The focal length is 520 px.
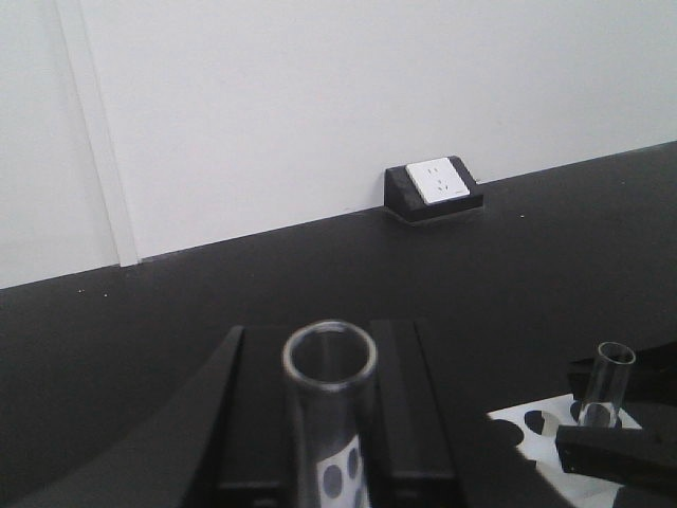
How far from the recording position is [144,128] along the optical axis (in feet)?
2.31

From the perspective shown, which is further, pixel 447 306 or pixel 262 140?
pixel 262 140

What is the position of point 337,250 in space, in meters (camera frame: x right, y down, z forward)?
(0.015, 0.028, 0.772)

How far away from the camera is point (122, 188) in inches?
28.36

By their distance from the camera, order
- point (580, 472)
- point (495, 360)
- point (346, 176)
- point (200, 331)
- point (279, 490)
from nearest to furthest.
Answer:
point (279, 490) < point (580, 472) < point (495, 360) < point (200, 331) < point (346, 176)

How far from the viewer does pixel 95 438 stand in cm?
46.9

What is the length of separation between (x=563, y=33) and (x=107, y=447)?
3.090ft

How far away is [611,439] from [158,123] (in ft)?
2.07

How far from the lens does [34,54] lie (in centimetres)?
61.9

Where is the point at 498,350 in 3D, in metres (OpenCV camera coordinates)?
(0.181, 0.126, 0.556)

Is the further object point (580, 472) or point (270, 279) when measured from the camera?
point (270, 279)

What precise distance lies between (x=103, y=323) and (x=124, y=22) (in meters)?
0.37

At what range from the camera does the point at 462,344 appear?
568mm

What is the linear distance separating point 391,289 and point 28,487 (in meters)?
0.43

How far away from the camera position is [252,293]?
2.212 feet

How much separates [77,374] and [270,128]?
0.42m

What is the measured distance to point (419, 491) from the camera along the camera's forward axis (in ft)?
0.24

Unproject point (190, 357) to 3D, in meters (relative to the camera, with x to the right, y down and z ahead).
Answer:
(-0.148, 0.136, 0.565)

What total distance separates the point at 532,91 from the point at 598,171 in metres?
0.21

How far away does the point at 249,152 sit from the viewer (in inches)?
30.71

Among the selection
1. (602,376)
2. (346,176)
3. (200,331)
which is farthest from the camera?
(346,176)

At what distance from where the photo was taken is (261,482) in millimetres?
76

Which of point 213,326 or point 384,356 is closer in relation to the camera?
point 384,356
